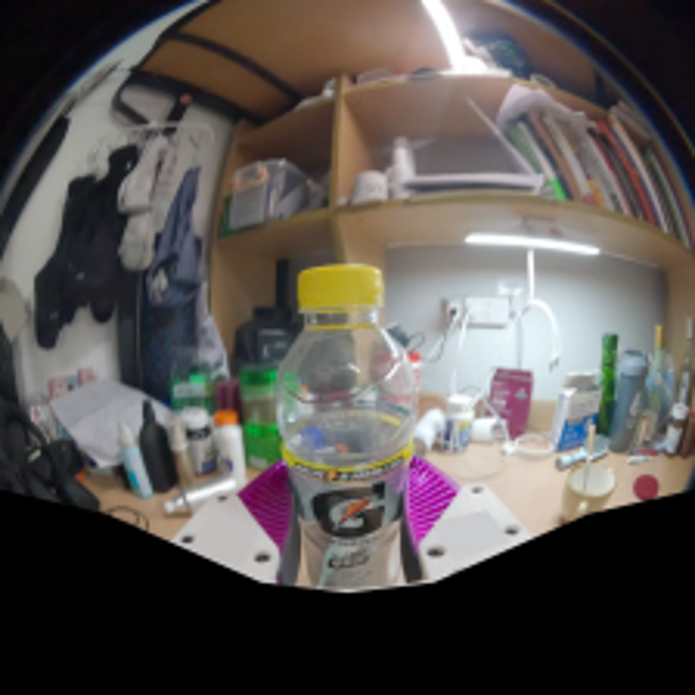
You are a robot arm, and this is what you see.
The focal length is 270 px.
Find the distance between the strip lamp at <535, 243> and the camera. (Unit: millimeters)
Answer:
394 millimeters
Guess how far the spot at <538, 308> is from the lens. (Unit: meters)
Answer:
0.632 meters
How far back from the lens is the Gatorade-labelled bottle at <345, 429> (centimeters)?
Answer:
8.3 centimeters
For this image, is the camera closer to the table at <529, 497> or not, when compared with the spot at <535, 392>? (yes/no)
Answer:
yes
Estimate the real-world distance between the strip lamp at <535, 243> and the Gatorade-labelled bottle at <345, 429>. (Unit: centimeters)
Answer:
52.0 centimeters
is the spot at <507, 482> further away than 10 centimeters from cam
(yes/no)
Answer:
yes
